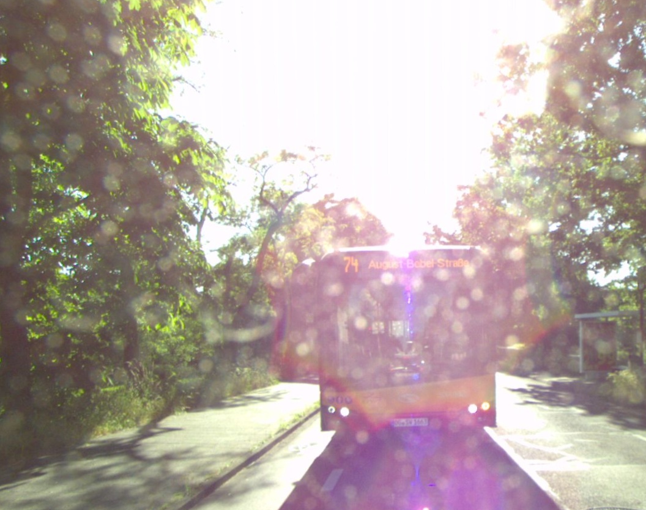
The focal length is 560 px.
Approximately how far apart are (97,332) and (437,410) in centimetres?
869

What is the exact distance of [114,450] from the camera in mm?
8687

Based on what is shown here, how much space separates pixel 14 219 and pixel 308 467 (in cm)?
633

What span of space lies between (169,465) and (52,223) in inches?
232

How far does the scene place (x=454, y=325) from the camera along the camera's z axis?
8976mm

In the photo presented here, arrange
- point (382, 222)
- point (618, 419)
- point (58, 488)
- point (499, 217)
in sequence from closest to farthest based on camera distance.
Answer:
1. point (58, 488)
2. point (618, 419)
3. point (499, 217)
4. point (382, 222)

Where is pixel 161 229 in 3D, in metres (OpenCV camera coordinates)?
(-2.19, -0.30, 8.59)

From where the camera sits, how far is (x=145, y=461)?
7902 millimetres

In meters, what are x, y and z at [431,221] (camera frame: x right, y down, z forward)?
(9.77, -2.90, 48.75)

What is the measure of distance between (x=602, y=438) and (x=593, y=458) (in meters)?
1.74

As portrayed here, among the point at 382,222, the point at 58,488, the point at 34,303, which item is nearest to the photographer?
the point at 58,488

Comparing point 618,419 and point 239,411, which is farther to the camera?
point 239,411

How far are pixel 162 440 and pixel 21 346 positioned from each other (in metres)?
2.92

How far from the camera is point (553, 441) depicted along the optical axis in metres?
8.21

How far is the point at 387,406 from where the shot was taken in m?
7.40

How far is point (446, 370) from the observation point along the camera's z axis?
7.75 metres

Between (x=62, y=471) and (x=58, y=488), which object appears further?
(x=62, y=471)

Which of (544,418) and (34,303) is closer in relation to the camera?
(544,418)

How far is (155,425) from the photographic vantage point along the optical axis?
35.2 feet

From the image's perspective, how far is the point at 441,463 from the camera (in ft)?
23.1

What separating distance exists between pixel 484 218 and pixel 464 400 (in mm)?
21874

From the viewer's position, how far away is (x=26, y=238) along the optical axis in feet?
36.4

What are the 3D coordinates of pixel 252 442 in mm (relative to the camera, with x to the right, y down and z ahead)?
(-1113, 3085, 9097)
